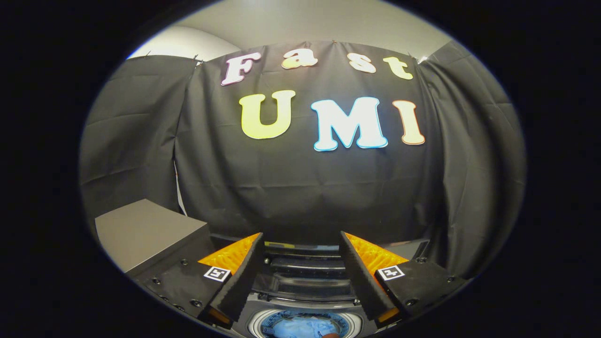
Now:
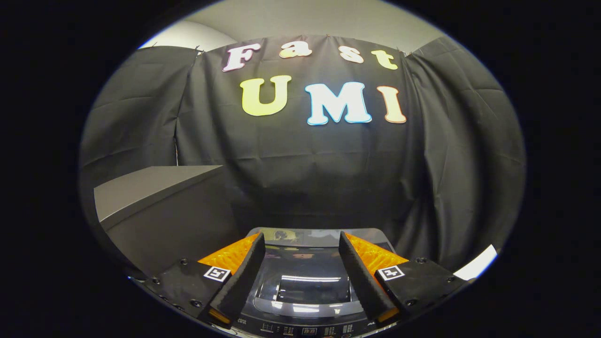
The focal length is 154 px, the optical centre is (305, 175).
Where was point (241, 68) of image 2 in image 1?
[240, 82]
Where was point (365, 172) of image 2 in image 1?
[378, 203]
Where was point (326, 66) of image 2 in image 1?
[334, 78]
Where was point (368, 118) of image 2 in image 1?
[383, 142]
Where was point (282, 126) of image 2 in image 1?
[285, 151]
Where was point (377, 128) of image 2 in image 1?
[393, 153]
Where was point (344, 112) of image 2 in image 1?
[356, 135]
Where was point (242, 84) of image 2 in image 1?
[241, 101]
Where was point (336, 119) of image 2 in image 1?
[347, 144]
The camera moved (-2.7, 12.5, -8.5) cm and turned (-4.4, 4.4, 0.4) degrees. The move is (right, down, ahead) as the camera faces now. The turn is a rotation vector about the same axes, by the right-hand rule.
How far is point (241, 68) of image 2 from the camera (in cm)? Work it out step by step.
In image 1: (240, 82)
Lens distortion: too large to triangulate
Depth ~ 74.2 cm
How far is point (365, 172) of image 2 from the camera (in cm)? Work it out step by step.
In image 1: (378, 203)
Lens distortion: too large to triangulate
Depth ~ 82.7 cm
